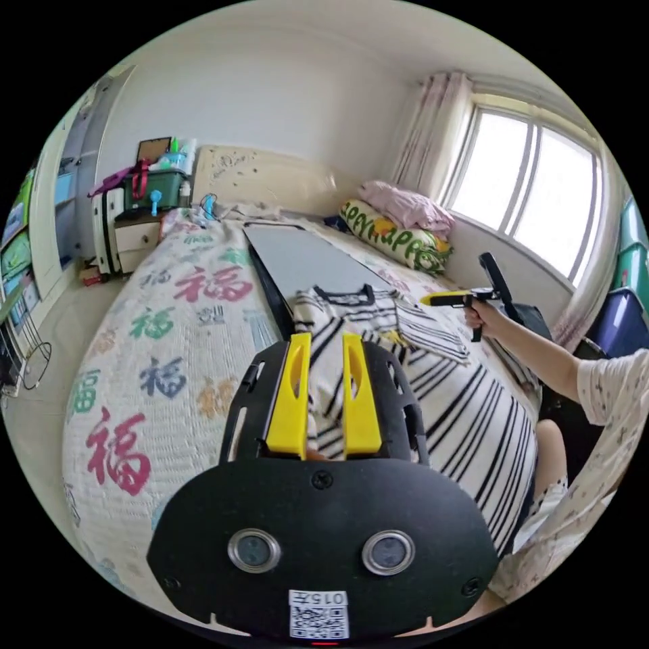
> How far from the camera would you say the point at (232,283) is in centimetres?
The estimated depth of the point at (232,283) from the camera is 54.7 centimetres.
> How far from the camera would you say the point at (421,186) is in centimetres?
The estimated depth of the point at (421,186) from the camera is 159.7 centimetres.
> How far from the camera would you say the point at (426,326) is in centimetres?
The estimated depth of the point at (426,326) from the camera is 60.0 centimetres.
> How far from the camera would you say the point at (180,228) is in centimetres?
The estimated depth of the point at (180,228) from the camera is 90.2 centimetres.
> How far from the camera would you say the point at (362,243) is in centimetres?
The estimated depth of the point at (362,243) from the camera is 165.4 centimetres.
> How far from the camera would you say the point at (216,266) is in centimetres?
The estimated depth of the point at (216,266) from the camera is 60.9 centimetres.
